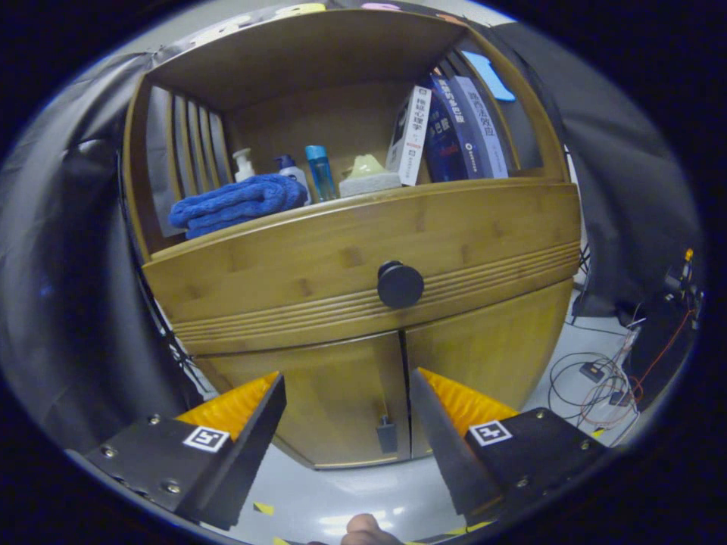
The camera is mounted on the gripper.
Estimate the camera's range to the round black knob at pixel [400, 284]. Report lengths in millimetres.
203 mm.
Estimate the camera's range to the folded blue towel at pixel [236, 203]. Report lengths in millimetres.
254 mm.
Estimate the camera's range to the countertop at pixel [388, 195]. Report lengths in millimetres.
212 mm.
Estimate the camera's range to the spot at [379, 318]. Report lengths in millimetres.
245 mm.
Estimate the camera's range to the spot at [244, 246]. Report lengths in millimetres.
203 mm.
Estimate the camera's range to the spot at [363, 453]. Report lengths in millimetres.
384 mm.
